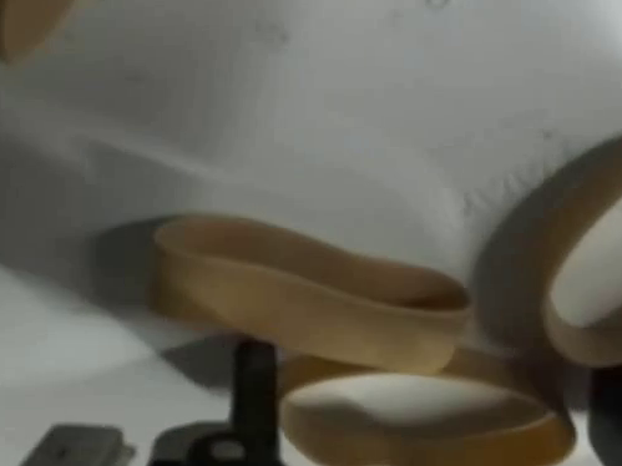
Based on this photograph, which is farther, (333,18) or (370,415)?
(370,415)

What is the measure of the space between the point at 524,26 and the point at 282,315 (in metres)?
0.06

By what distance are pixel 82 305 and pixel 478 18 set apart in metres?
0.09

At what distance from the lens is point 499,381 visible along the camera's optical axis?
16.7 centimetres

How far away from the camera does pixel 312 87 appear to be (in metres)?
0.15

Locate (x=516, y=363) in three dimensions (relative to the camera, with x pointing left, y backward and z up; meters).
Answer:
(-0.038, -0.169, -0.024)

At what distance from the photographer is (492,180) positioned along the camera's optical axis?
154 mm

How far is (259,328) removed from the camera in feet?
0.49

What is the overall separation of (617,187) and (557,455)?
0.05 m

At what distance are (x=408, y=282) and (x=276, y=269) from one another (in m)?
0.02

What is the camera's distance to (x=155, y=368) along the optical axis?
0.568 ft

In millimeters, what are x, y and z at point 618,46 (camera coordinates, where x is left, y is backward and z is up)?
(-47, -144, 28)

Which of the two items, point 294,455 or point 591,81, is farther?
point 294,455

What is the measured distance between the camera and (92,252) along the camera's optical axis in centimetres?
16.3

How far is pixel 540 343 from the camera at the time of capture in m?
0.17

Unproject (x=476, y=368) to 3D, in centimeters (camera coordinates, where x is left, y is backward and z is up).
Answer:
(-3.0, -16.7, -2.5)

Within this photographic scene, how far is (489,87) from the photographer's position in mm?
148

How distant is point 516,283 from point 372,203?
30 mm

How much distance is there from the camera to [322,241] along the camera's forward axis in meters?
0.16

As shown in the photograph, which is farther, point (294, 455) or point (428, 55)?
point (294, 455)
